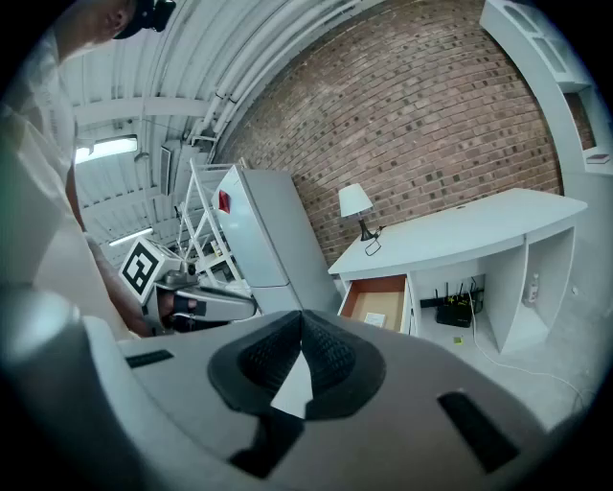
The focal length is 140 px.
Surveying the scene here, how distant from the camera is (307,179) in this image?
1271 mm

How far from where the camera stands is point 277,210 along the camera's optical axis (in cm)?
105.0

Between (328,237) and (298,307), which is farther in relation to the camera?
(328,237)

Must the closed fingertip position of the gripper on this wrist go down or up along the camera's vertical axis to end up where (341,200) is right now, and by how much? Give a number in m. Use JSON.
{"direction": "up", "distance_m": 0.318}

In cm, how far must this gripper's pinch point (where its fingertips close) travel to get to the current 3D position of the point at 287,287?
88.2

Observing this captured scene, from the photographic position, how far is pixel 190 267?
19.4 cm

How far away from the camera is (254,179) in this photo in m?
0.950

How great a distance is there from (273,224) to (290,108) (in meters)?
1.146

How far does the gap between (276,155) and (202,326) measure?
62.01 inches

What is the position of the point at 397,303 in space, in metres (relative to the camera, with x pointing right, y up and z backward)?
(0.445, -0.295, -0.591)

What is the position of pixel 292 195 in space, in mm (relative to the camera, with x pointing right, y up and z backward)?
(-102, 404, -1238)

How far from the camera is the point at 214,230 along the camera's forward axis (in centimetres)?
116.9

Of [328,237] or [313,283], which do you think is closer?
[313,283]

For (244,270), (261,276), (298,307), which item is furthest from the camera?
(244,270)

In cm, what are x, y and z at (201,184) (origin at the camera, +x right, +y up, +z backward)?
(-95.6, 52.9, -114.3)

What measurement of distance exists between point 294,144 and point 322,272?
121.8 cm

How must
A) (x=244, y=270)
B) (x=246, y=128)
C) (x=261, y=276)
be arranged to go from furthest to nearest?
(x=246, y=128) → (x=244, y=270) → (x=261, y=276)

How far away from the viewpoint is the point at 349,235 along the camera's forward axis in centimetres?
122.6

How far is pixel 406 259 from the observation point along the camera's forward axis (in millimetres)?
472

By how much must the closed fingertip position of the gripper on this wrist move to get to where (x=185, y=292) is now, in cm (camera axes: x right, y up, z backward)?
(-14.1, -1.1, -4.0)

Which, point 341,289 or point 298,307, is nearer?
point 298,307

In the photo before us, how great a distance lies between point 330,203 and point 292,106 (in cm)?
100.5

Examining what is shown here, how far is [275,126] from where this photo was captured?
1.247m

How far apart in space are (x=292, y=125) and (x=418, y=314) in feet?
5.618

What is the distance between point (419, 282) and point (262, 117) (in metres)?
2.176

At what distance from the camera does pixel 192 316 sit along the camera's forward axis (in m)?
0.146

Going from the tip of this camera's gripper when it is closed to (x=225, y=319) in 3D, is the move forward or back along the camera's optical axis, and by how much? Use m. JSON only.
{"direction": "forward", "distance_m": 0.059}
